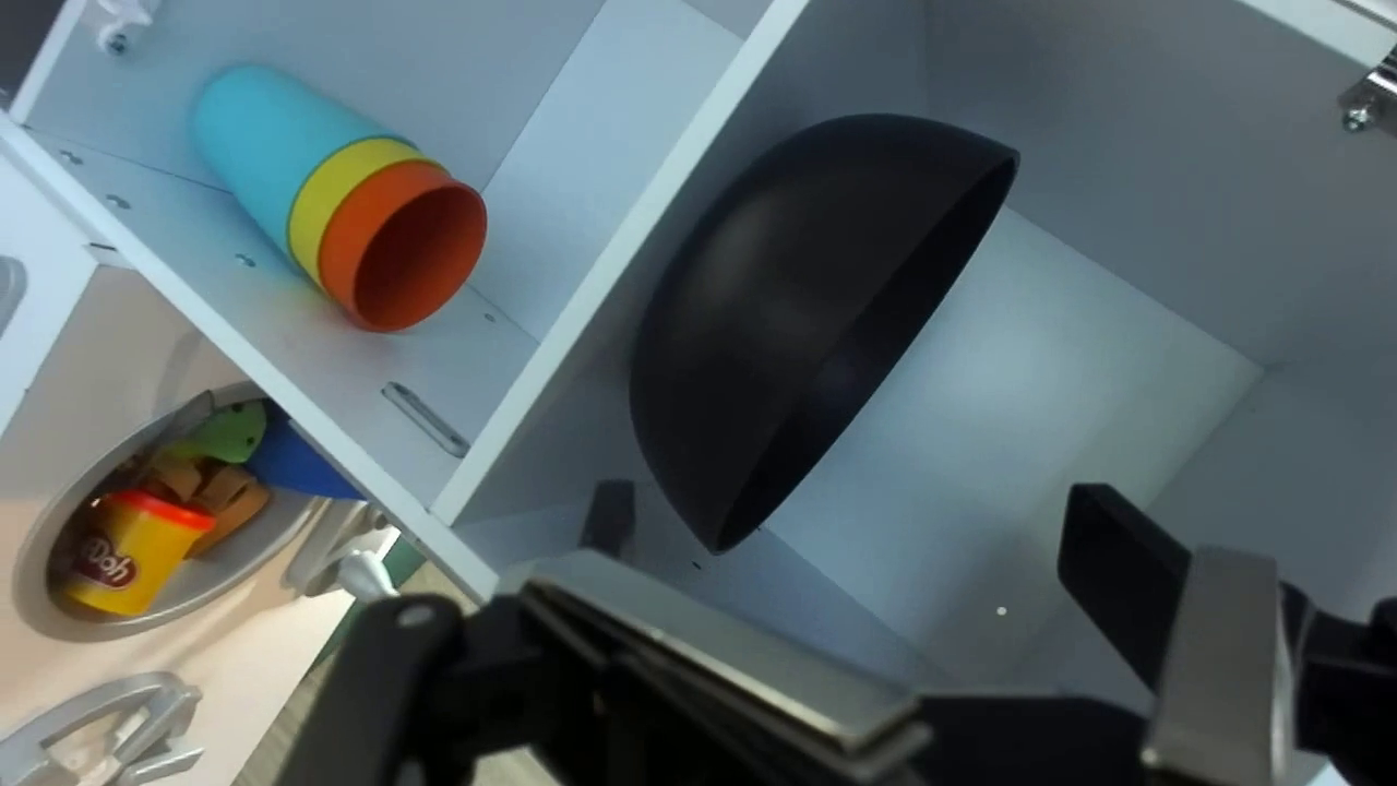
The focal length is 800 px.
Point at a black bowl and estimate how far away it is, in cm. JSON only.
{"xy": [832, 243], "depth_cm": 21.7}
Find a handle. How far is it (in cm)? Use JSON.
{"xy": [157, 738], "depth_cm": 44.6}
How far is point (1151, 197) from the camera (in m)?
0.341
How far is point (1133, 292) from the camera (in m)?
0.449
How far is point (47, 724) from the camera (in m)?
0.396
